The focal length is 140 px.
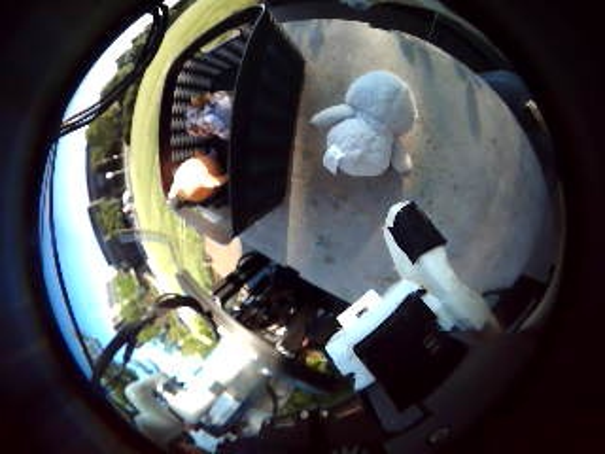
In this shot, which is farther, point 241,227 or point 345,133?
point 241,227

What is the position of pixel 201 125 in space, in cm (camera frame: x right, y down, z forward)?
(-20.0, -19.5, 21.2)

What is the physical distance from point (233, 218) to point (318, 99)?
22.8cm

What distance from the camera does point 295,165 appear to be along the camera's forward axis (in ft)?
0.82

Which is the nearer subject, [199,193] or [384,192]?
[384,192]

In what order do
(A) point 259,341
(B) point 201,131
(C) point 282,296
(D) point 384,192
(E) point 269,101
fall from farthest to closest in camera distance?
1. (C) point 282,296
2. (A) point 259,341
3. (B) point 201,131
4. (D) point 384,192
5. (E) point 269,101

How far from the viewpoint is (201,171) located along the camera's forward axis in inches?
9.80

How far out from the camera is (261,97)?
0.420ft

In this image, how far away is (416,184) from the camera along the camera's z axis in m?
0.18

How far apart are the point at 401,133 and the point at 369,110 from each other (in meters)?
0.05

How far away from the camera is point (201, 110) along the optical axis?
0.20 metres

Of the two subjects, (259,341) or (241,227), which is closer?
(241,227)

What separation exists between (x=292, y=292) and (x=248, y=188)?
479mm

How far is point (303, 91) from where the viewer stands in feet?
0.63

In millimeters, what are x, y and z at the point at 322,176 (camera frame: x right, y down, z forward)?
(35, -79, 238)

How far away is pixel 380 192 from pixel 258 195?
187mm

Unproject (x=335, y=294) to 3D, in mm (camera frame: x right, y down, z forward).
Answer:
(87, 181, 340)

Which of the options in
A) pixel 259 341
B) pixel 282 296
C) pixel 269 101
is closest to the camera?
pixel 269 101

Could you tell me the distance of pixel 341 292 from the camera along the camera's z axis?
328 millimetres

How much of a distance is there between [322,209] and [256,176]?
0.13 metres

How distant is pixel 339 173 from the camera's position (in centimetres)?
22.3

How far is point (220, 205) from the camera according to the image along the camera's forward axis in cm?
29.8

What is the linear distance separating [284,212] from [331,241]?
0.374 feet
